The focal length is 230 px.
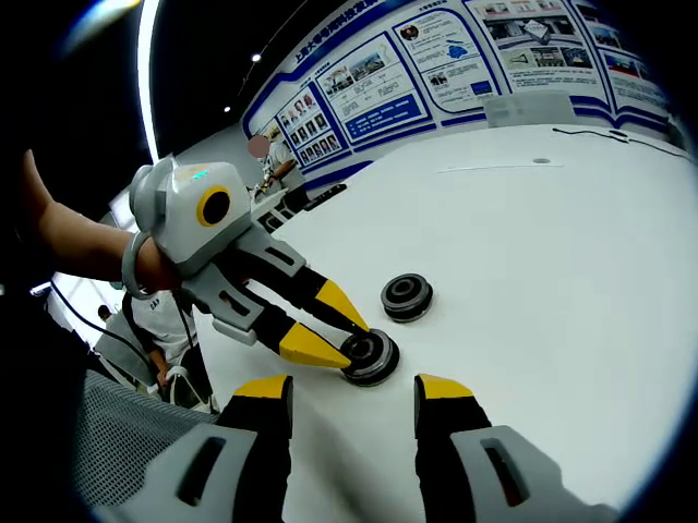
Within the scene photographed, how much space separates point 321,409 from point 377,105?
2.571 m

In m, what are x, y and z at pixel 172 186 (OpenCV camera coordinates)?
(-0.108, -0.050, 0.101)

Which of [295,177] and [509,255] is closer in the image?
[509,255]

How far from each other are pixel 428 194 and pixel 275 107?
3.557 metres

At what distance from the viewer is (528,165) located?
0.313 m

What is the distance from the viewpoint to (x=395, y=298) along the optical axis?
18.4 centimetres

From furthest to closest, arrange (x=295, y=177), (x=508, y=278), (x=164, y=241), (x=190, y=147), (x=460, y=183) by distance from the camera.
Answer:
1. (x=190, y=147)
2. (x=295, y=177)
3. (x=460, y=183)
4. (x=508, y=278)
5. (x=164, y=241)

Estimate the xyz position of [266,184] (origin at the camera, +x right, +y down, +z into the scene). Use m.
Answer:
(-0.860, -0.846, 2.075)

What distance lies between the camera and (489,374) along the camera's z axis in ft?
0.377

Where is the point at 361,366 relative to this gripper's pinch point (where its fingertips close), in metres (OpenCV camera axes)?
(0.001, 0.003, 0.019)

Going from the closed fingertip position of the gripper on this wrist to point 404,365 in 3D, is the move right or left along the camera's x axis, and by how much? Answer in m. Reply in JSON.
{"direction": "right", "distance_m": 0.032}

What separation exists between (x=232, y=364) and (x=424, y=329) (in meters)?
0.223

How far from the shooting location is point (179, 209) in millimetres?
104

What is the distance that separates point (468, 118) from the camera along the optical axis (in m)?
1.532

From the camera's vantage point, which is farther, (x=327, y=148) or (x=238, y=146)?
(x=238, y=146)

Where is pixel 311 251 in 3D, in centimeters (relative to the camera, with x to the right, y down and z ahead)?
(-7.5, -3.3, 40.7)

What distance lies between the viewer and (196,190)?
0.357 ft

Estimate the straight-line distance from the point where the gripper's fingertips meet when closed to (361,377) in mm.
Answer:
18

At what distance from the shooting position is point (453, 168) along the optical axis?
0.452 metres

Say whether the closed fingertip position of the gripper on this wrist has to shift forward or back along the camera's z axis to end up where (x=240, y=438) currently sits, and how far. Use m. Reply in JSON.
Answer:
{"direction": "back", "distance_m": 0.079}

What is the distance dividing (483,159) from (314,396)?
54.6 centimetres

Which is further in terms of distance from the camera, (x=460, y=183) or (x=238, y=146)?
(x=238, y=146)

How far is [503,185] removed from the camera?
293 millimetres

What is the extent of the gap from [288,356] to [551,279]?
0.208 metres

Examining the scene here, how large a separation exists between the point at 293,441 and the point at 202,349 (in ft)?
0.860

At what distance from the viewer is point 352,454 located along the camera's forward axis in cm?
11.0

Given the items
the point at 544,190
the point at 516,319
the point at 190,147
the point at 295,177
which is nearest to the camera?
the point at 516,319
